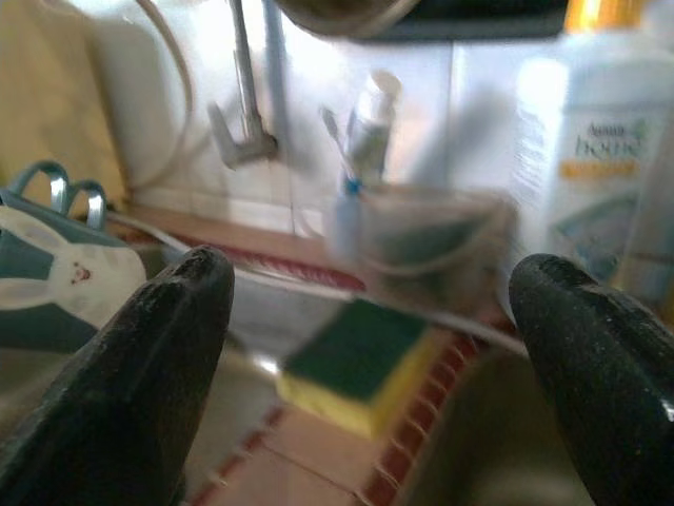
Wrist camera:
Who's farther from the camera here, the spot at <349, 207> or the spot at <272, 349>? spot at <272, 349>
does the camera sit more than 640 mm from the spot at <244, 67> no
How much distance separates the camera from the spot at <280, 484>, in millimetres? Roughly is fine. 213
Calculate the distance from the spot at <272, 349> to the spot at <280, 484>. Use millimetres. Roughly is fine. 291
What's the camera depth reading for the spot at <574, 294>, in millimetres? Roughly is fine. 75
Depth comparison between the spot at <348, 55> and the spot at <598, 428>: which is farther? spot at <348, 55>
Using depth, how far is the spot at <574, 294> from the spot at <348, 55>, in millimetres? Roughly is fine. 387
